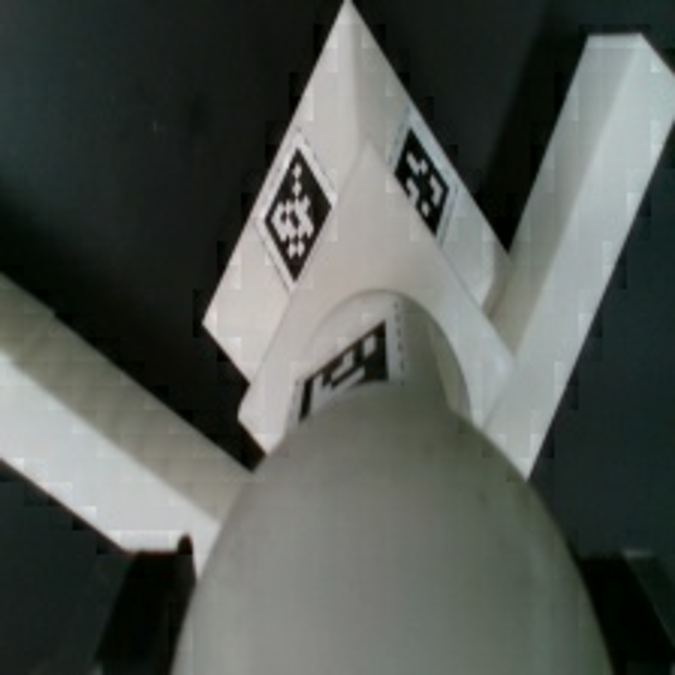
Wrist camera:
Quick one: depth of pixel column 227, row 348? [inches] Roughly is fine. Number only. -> 7
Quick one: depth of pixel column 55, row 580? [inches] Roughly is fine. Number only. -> 8
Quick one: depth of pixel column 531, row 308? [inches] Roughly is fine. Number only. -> 6
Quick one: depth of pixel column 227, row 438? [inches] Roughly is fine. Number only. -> 8
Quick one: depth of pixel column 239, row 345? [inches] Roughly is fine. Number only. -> 7
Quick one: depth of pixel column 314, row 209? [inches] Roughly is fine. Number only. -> 7
